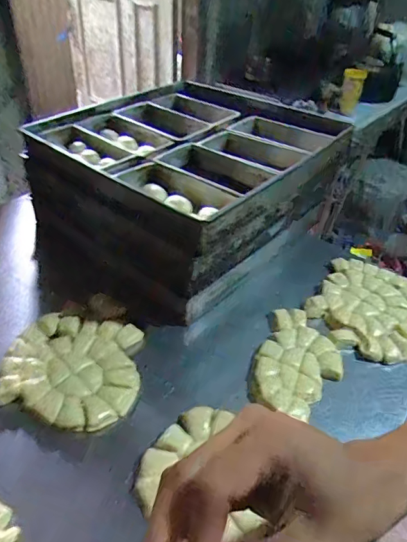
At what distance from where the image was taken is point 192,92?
3.323 ft

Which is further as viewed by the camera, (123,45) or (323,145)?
(123,45)

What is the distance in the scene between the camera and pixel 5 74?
1.180 metres

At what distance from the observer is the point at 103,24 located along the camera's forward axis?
6.679 ft

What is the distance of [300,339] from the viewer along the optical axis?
692 mm

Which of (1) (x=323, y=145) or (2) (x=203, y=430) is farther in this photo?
(1) (x=323, y=145)

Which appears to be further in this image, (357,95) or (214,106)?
(357,95)

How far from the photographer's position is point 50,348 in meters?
0.652

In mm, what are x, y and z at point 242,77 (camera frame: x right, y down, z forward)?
(179, -891, 2005)

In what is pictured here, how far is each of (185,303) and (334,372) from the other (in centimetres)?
25.4

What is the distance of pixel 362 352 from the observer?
0.687 m

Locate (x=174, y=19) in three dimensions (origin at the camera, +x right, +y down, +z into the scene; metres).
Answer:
(-0.128, -1.104, 1.904)

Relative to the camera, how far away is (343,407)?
2.046ft

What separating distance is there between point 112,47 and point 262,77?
0.753m

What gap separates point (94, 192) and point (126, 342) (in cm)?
24.1

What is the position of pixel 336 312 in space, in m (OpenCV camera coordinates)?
(0.224, 0.069, 0.740)

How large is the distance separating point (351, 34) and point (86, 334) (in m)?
2.445

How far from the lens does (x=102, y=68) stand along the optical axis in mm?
2250

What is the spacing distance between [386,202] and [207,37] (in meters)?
1.364

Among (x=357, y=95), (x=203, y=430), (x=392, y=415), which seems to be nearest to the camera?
(x=203, y=430)

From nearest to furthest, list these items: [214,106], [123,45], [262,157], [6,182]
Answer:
[262,157] → [214,106] → [6,182] → [123,45]

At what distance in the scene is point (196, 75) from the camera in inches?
84.52

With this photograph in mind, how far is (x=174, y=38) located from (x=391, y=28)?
0.958 m
